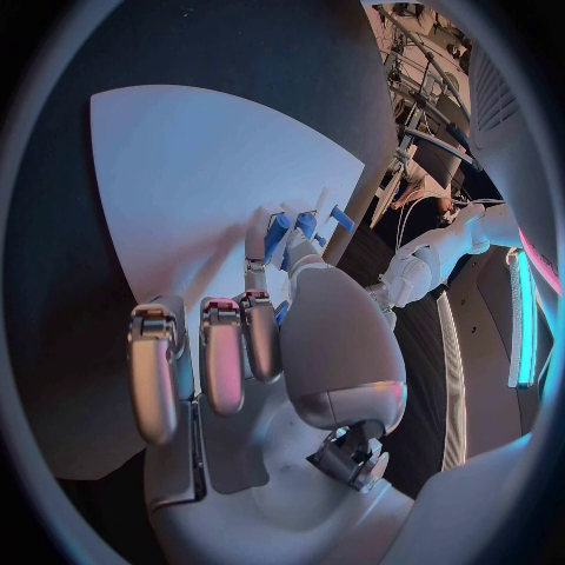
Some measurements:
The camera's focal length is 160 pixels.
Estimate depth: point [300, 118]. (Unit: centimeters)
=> 10.5 centimeters
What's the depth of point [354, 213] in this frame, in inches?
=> 17.6 inches
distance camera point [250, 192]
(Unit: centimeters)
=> 11.6 centimeters
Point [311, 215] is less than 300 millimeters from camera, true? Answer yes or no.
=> yes
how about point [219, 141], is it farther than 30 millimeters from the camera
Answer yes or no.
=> yes
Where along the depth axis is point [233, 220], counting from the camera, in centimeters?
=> 12.0 centimeters
